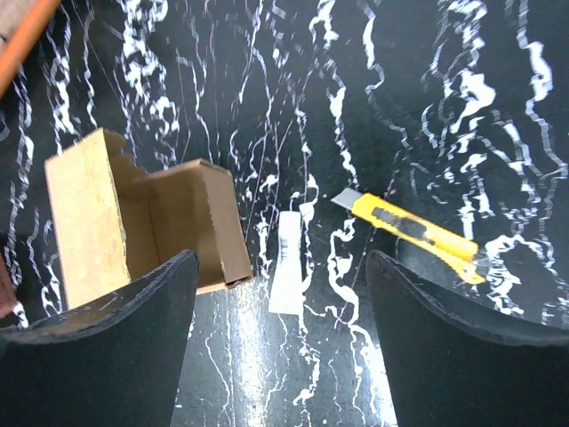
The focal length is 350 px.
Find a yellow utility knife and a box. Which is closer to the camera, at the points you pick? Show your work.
Yellow utility knife: pixel (467, 258), depth ≈ 30.1 cm
Box: pixel (145, 224), depth ≈ 35.0 cm
Depths: 30.1 < 35.0
Closer to the camera: yellow utility knife
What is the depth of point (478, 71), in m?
0.314
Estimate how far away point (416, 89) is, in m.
0.325
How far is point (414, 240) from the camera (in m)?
0.310
